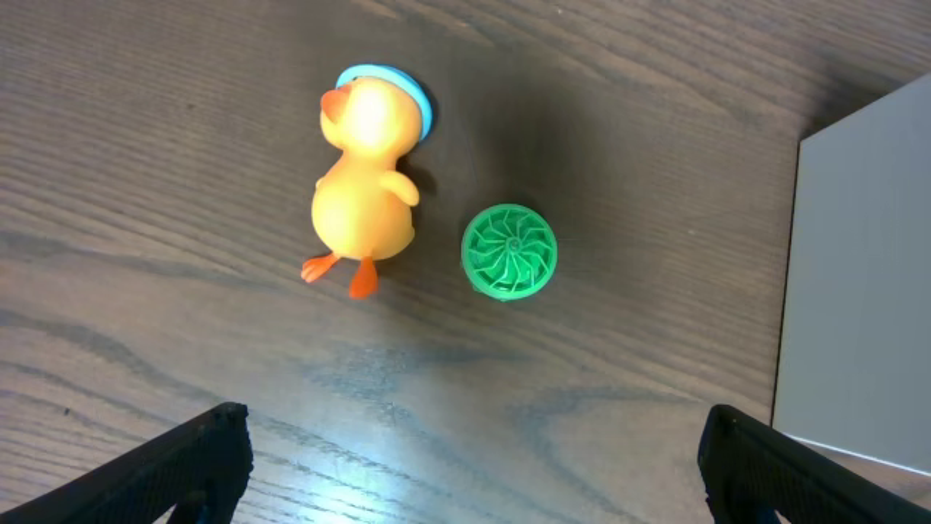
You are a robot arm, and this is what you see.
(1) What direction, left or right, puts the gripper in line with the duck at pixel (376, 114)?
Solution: left
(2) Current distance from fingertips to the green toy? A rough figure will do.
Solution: 16 cm
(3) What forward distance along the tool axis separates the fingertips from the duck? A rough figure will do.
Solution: 17 cm
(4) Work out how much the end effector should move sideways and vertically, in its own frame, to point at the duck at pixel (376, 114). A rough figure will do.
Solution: left: 5 cm, then up: 4 cm
